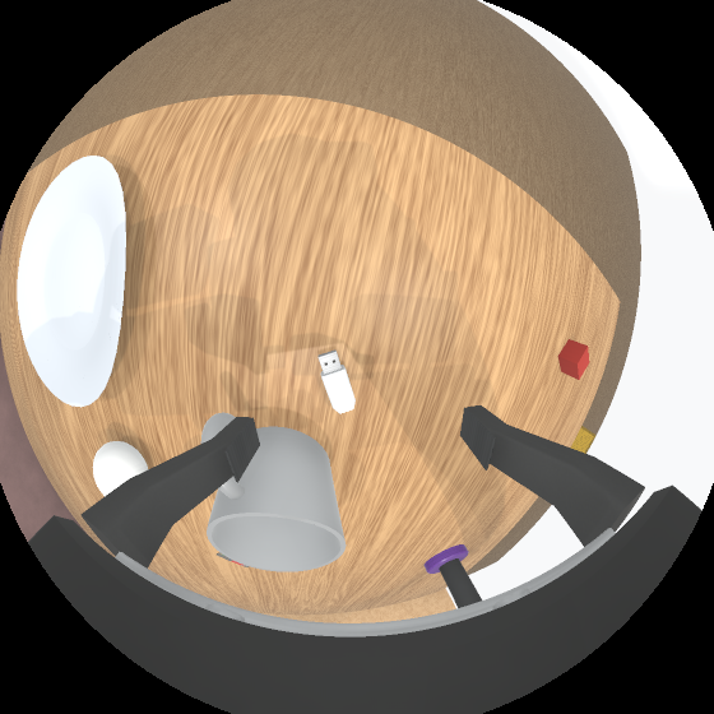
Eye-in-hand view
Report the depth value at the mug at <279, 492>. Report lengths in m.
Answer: approx. 0.104 m
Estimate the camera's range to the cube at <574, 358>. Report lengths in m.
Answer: approx. 0.186 m
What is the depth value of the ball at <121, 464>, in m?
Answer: approx. 0.104 m
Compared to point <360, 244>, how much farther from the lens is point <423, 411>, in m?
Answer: approx. 0.049 m
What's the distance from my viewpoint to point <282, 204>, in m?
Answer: approx. 0.116 m
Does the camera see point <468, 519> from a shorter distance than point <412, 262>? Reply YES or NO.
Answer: NO
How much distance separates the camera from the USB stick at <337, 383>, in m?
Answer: approx. 0.147 m
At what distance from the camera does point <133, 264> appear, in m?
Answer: approx. 0.101 m
